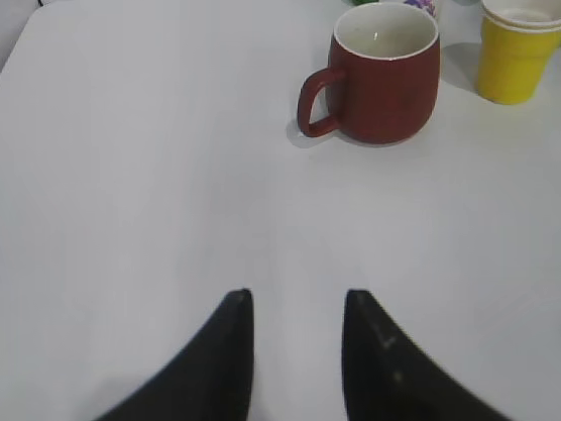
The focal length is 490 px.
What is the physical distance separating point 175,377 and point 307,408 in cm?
21.0

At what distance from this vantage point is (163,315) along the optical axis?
31.6cm

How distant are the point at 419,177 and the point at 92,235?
245 mm

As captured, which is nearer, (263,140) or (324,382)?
(324,382)

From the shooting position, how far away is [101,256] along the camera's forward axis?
35.0 cm

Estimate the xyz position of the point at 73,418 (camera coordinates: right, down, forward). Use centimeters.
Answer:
(-11.4, 11.4, 28.0)

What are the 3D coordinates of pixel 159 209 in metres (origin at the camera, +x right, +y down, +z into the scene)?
(-0.091, -0.001, 0.375)

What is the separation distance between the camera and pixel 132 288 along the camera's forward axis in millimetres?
331

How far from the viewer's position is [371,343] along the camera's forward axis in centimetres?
9.1

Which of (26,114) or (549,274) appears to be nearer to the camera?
(549,274)

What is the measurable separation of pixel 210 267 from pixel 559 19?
305 mm

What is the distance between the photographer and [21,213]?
1.256 feet

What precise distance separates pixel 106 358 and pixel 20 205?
0.160 m

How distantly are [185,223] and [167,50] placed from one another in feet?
0.792

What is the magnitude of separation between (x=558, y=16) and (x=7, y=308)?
450 millimetres

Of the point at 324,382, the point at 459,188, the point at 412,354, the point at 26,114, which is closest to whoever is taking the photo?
the point at 412,354

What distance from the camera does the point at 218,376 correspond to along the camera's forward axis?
0.266 feet

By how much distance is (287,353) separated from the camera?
0.960ft

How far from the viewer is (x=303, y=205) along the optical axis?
365mm

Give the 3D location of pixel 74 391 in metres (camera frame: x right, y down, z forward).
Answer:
(-0.118, 0.103, 0.290)

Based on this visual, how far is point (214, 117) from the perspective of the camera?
1.449ft

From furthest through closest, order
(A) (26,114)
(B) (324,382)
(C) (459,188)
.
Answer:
(A) (26,114) > (C) (459,188) > (B) (324,382)
